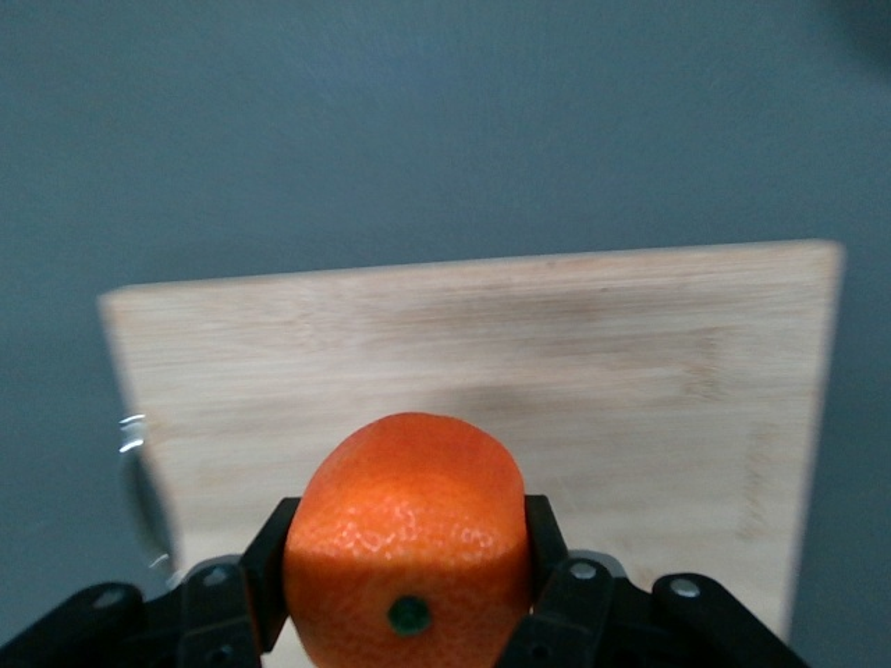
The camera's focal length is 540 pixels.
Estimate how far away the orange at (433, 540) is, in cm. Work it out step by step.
True span ~ 5.7 cm
Opposite edges: (287, 540), (526, 540)
Apparent span = 526 - 287 = 239 px
Depth = focal length * true span / apparent span = 540 * 5.7 / 239 = 12.9 cm
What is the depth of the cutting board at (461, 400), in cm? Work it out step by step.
True span ~ 33.9 cm
Opposite edges: (116, 362), (815, 439)
Apparent span = sqrt((815 - 116)**2 + (439 - 362)**2) = 703 px
Depth = focal length * true span / apparent span = 540 * 33.9 / 703 = 26.0 cm
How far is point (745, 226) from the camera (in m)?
0.246
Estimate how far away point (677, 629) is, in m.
0.100
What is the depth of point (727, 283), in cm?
23.9
